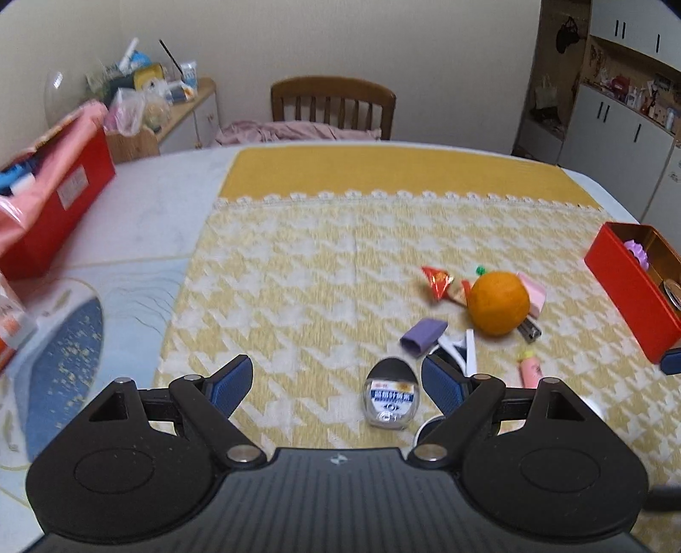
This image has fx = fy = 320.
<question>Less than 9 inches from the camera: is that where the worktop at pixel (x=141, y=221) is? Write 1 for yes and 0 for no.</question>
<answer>0</answer>
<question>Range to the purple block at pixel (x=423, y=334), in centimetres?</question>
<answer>about 23.5 centimetres</answer>
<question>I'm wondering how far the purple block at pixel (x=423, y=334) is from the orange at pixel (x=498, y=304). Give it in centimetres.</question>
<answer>about 6.4 centimetres</answer>
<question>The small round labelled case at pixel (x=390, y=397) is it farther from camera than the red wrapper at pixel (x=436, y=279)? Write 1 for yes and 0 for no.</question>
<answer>0</answer>
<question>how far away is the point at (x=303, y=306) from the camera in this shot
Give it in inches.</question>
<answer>about 10.7 inches</answer>
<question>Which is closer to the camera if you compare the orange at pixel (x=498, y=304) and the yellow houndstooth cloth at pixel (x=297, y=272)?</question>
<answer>the orange</answer>
